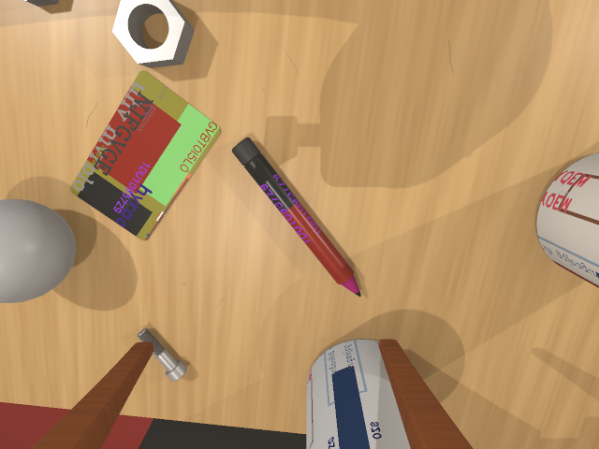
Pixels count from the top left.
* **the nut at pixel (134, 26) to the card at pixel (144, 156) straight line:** 0.07 metres
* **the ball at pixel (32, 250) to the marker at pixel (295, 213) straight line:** 0.14 metres
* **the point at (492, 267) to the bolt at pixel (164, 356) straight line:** 0.22 metres
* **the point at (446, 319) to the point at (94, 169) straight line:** 0.24 metres
